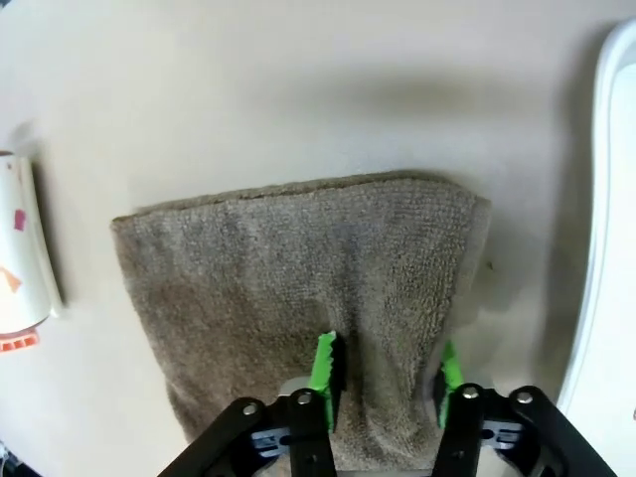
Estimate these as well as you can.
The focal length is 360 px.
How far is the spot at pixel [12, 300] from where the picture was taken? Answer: around 15.0 cm
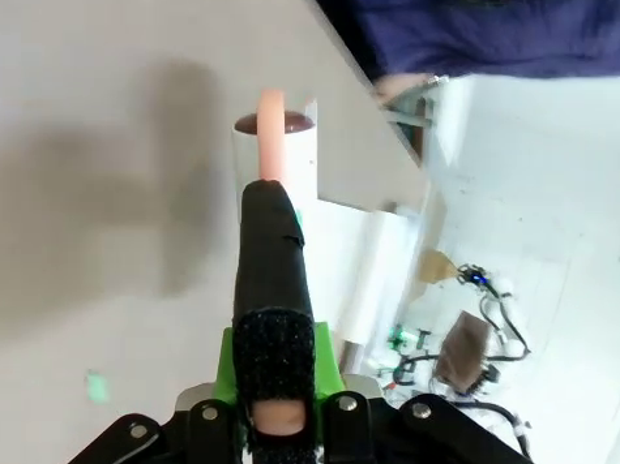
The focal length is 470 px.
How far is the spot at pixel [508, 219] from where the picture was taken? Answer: around 362.1 cm
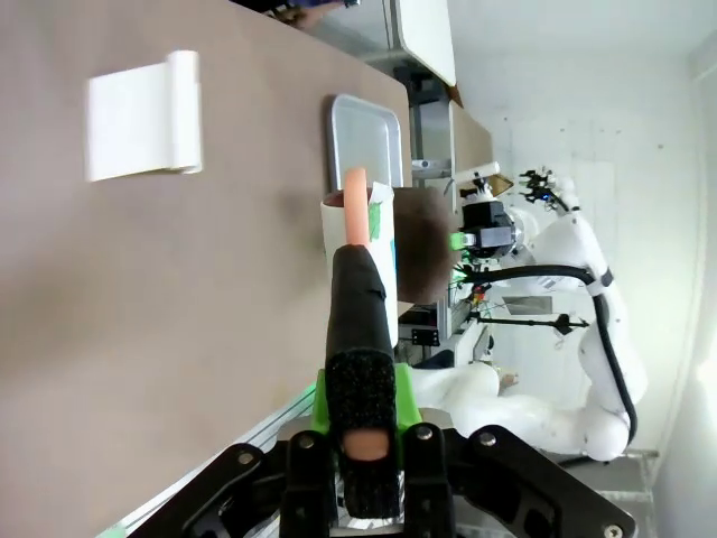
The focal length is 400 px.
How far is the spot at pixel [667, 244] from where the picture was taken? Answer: around 292.9 cm
